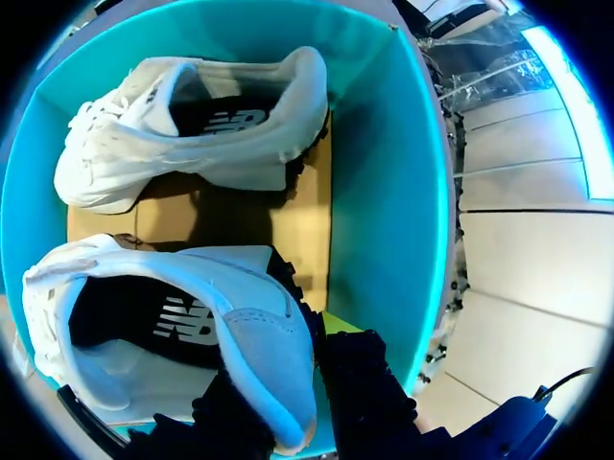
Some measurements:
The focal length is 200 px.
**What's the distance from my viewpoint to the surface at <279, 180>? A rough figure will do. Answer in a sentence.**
The range from the camera to the surface at <279, 180> is 17 cm.

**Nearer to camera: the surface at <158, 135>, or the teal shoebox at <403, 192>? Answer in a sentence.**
Between the surface at <158, 135> and the teal shoebox at <403, 192>, the one closer to the camera is the surface at <158, 135>.

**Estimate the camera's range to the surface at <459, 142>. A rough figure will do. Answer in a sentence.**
The surface at <459, 142> sits 131 cm from the camera.

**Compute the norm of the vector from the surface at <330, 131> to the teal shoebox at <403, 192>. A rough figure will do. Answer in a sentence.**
The direct distance between the surface at <330, 131> and the teal shoebox at <403, 192> works out to 14 cm.

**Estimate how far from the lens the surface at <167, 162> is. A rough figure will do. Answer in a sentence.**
The surface at <167, 162> lies at roughly 10 cm from the camera.

